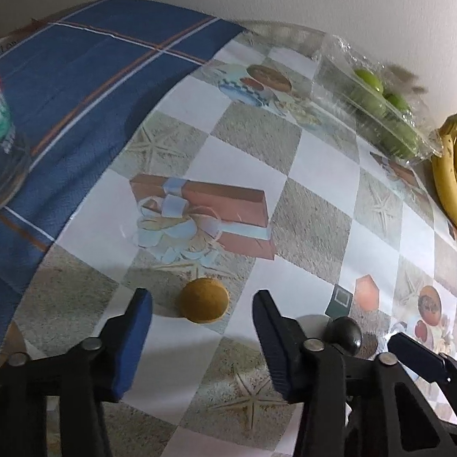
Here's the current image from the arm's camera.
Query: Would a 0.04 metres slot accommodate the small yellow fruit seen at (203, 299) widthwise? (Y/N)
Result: Y.
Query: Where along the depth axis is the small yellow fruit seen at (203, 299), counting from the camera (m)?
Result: 0.125
